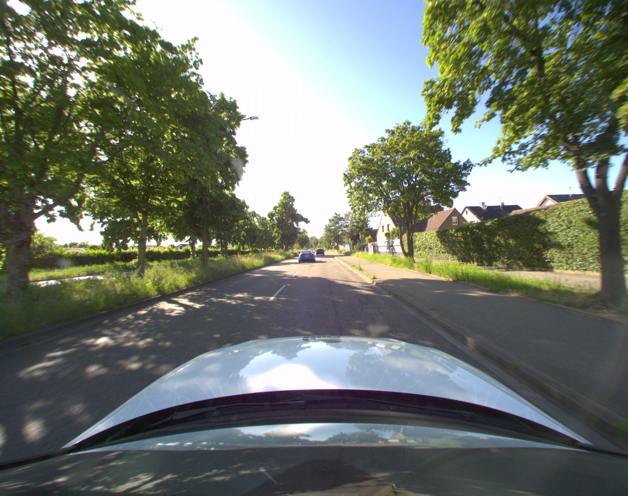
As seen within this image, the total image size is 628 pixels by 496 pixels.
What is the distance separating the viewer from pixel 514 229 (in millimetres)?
10128

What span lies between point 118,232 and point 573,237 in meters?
35.1

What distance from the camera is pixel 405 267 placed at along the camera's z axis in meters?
13.5

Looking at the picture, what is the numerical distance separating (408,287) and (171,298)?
26.5 ft

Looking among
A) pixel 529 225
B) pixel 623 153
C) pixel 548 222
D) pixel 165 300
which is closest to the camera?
pixel 623 153

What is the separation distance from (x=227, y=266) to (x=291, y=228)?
34.9 m

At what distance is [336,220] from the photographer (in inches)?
2720

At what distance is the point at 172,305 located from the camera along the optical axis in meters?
6.94

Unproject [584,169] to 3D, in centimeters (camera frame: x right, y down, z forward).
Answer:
(504, -144, 446)

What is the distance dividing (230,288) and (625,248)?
41.9 feet

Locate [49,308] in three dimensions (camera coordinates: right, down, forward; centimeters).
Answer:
(-590, 134, 516)

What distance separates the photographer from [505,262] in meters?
11.1

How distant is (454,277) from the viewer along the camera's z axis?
839 centimetres

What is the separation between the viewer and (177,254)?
4173 centimetres

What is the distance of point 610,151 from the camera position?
4.25m

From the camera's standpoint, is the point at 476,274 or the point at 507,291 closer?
the point at 507,291

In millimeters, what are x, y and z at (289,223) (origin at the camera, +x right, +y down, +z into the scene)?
(-5927, -4633, 47640)

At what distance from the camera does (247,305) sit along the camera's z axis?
650 centimetres

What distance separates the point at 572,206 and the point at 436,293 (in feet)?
19.2

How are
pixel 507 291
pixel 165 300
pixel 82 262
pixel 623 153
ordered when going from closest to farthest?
pixel 623 153 < pixel 507 291 < pixel 165 300 < pixel 82 262

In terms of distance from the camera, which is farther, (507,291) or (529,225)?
(529,225)

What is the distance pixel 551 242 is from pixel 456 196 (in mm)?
6137

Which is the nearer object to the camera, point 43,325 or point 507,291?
point 43,325
